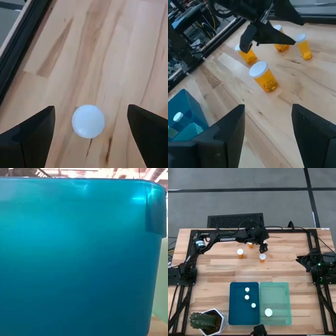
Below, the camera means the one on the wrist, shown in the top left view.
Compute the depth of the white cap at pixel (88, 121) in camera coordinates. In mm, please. Somewhere near 116 mm.
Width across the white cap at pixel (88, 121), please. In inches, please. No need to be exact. Looks like 1 in.
